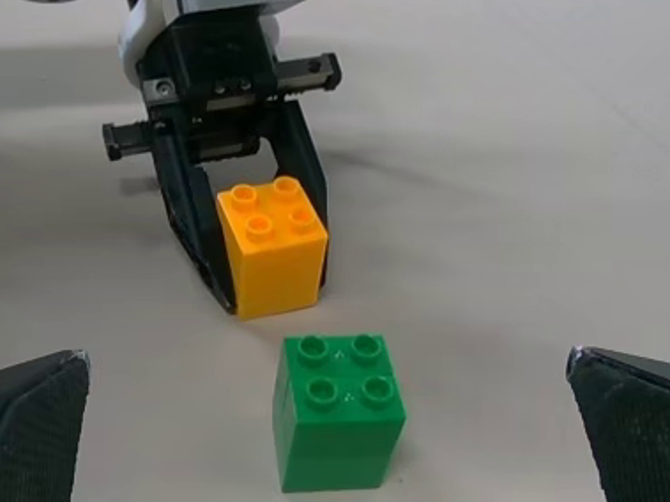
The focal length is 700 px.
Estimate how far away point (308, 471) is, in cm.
20.7
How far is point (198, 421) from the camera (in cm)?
22.9
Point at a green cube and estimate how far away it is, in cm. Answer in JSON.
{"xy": [336, 407], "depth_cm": 19.5}
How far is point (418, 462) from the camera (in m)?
0.23
